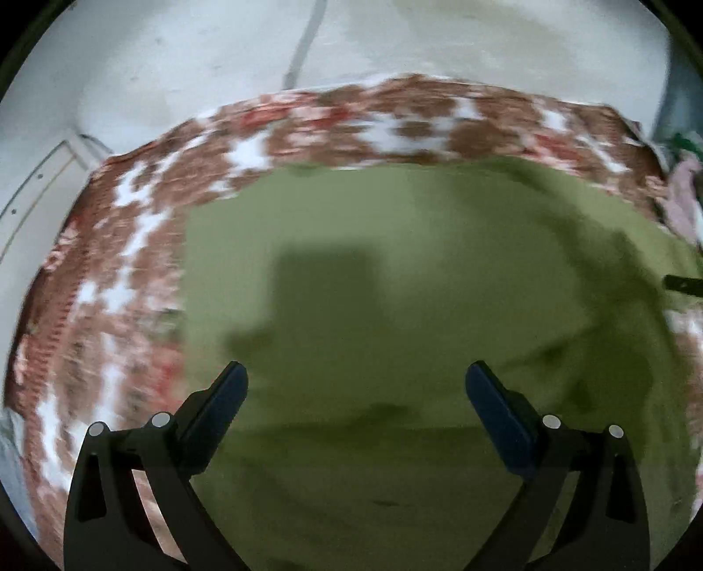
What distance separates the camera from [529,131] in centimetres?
43.9

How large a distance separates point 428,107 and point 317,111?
0.775 ft

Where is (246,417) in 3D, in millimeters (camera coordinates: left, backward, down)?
(92, -195, 107)

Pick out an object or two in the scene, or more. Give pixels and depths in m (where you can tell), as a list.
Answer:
- green garment (396, 286): 0.262 m
- pale floor (154, 75)
- floral cloth (132, 246): 0.339 m

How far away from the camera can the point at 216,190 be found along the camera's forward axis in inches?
15.41

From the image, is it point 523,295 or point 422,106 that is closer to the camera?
point 523,295

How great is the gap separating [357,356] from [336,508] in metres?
0.13

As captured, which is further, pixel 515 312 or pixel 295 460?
pixel 515 312

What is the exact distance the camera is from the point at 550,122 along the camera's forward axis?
1.471ft

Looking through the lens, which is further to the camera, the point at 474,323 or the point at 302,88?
the point at 302,88

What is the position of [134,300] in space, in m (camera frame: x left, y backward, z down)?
(0.306, -0.281, 0.015)

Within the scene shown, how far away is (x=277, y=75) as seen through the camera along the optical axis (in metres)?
0.49

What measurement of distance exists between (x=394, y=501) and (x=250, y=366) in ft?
0.54

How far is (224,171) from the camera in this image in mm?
420

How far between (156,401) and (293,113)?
566 mm

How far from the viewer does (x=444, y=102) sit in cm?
47.2

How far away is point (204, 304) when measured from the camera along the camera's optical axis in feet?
0.85

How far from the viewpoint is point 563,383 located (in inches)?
7.41
